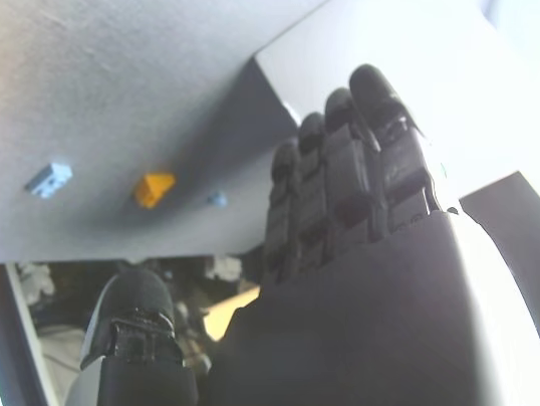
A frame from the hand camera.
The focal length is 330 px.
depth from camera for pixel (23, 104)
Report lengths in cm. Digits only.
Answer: 21
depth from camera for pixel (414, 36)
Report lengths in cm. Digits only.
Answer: 22
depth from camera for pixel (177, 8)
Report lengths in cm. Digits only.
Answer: 20
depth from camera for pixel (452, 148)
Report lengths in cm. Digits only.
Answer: 20
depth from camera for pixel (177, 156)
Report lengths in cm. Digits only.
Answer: 35
